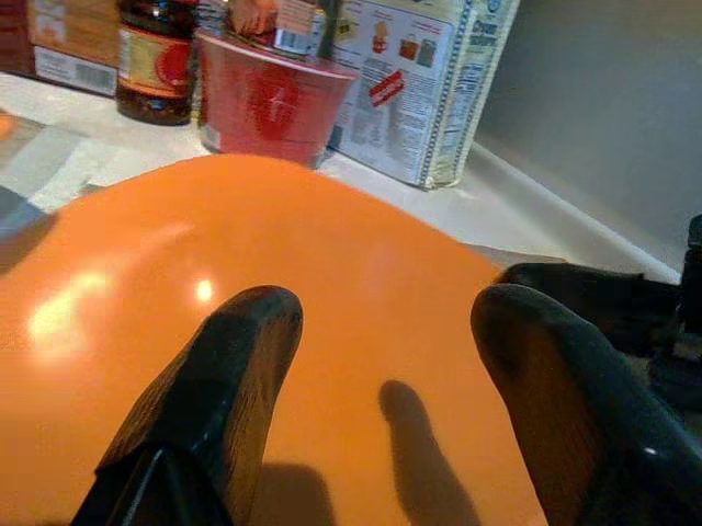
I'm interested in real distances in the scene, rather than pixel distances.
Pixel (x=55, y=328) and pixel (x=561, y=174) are 38.0 centimeters apart.
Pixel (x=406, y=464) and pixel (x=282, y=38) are 31.6 centimeters apart.
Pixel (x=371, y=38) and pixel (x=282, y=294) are 34.2 centimeters apart.
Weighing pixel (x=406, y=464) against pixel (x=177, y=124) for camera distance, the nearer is pixel (x=406, y=464).
